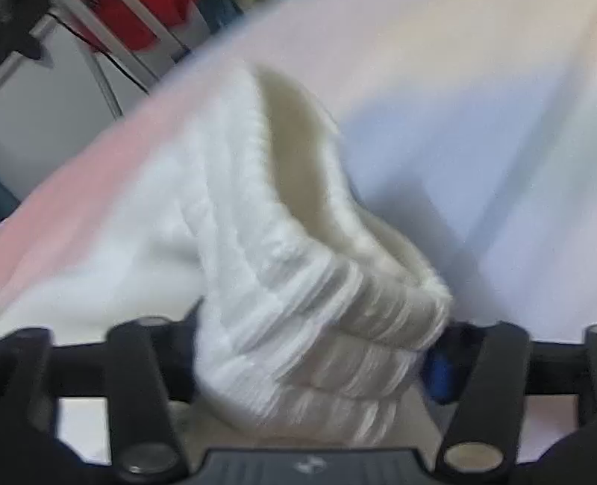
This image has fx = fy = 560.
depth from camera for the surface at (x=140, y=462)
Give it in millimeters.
Approximately 61 mm.

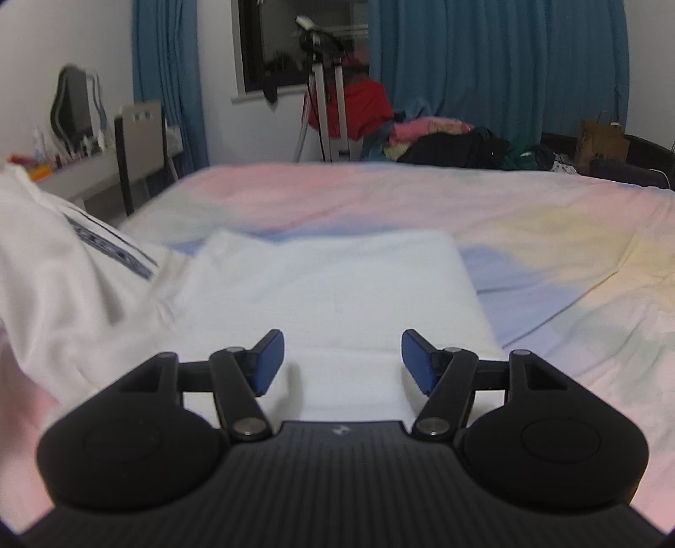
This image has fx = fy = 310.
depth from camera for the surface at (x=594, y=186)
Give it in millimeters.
Approximately 511 mm.

